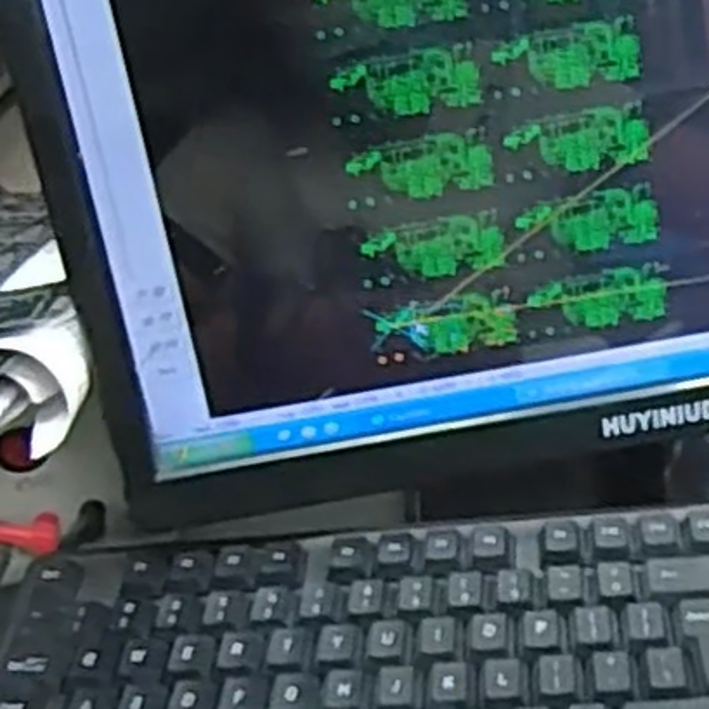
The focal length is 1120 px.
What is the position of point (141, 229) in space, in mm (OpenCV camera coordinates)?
(-80, -48, 430)

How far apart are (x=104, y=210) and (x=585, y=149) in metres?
0.183

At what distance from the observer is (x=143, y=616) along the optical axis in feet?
1.549

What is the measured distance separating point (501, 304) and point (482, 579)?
0.349 feet

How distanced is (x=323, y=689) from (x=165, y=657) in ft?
0.211

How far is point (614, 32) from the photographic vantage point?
394 mm

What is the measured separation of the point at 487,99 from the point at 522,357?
0.353ft

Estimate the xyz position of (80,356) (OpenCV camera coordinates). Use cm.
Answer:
(-10.6, -0.2, 45.7)

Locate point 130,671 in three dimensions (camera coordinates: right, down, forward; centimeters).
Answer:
(-8.1, 11.5, 45.1)

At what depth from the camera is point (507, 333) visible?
447mm

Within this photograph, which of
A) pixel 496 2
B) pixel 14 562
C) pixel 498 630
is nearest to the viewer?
pixel 496 2

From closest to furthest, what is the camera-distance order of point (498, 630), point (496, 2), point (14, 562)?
point (496, 2) → point (498, 630) → point (14, 562)

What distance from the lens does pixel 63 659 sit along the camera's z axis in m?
0.464

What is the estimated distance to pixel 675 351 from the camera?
449 millimetres

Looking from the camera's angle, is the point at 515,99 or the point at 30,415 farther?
the point at 30,415

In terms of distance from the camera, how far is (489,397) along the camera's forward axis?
458 mm

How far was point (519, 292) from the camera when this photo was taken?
0.441 m

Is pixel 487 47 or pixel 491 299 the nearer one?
pixel 487 47

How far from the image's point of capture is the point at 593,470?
583mm

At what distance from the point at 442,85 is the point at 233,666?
23.0 centimetres

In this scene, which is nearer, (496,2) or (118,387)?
(496,2)

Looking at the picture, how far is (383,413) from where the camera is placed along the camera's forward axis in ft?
1.517

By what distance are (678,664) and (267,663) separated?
5.93 inches
